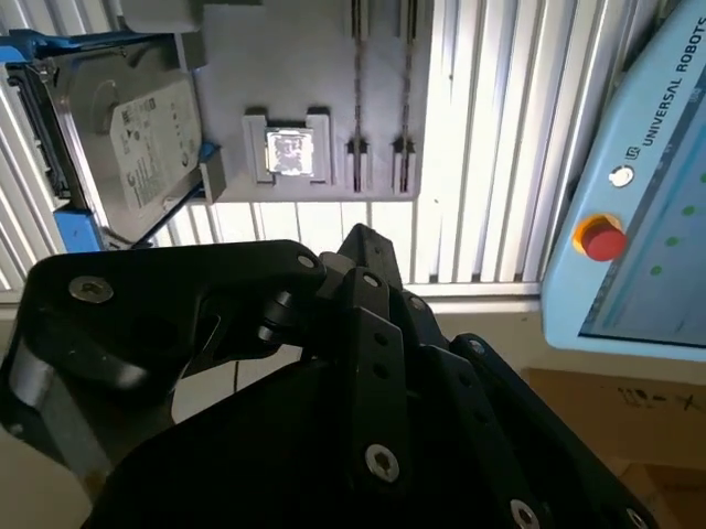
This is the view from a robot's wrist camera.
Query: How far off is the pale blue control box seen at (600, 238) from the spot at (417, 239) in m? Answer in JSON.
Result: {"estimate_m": 0.145}
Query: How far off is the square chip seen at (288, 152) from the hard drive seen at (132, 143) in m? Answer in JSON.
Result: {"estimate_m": 0.120}
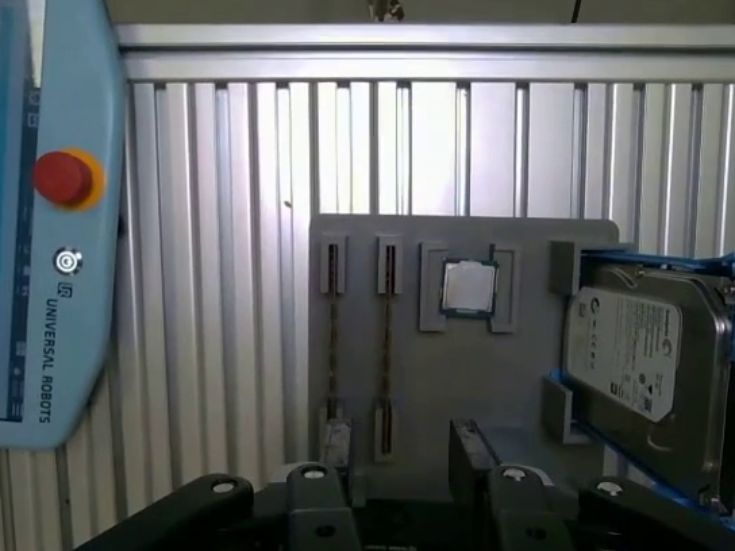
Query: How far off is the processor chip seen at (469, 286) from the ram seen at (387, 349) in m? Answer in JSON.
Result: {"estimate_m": 0.068}
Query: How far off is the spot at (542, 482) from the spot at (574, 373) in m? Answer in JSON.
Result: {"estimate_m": 0.247}
